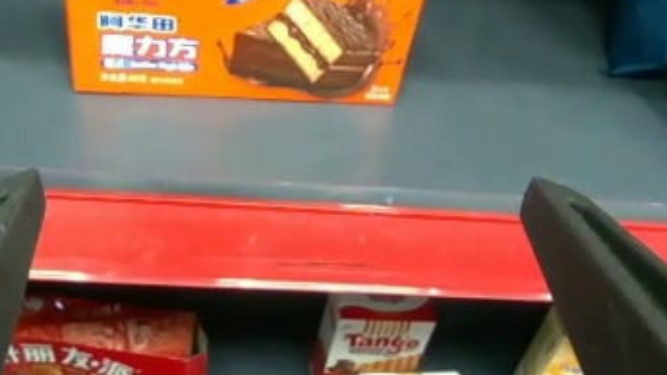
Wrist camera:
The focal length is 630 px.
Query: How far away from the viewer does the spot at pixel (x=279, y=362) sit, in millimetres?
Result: around 685 millimetres
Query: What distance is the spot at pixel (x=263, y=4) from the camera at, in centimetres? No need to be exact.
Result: around 31 centimetres
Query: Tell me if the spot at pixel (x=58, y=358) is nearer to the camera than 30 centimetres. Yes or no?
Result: no
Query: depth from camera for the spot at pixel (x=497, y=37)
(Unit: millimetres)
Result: around 463 millimetres
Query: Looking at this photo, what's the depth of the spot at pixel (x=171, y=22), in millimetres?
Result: around 304 millimetres
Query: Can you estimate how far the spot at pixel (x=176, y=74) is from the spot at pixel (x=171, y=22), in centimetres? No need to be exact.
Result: around 3 centimetres
